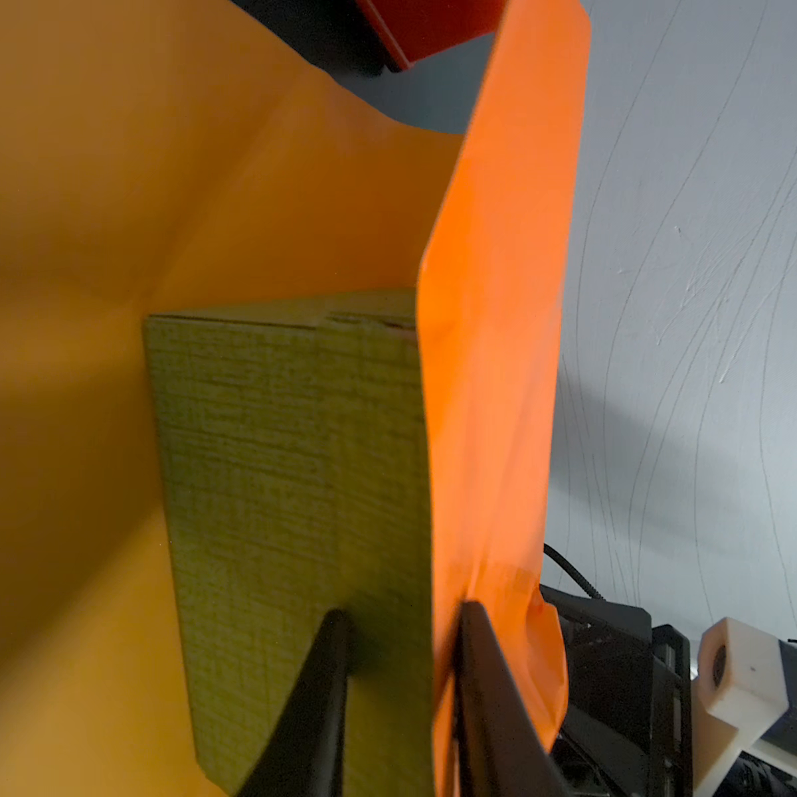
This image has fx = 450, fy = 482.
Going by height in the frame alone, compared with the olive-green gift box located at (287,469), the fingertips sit lower.
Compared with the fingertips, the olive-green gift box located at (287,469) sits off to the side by 0.019 m left.
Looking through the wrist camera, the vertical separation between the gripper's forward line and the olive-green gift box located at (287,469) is 0.037 m up.
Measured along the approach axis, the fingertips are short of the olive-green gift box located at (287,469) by 0.007 m.
